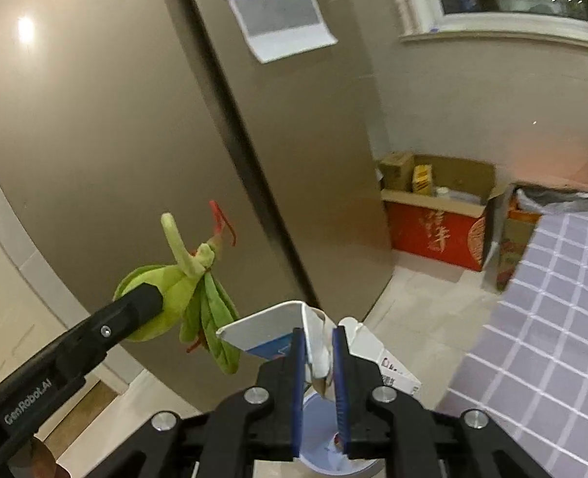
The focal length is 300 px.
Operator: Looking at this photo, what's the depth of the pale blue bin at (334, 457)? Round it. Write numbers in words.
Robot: seventy-one centimetres
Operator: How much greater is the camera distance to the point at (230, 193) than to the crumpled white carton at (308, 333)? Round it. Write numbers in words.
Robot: fifty centimetres
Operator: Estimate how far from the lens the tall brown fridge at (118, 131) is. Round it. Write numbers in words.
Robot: forty-two centimetres
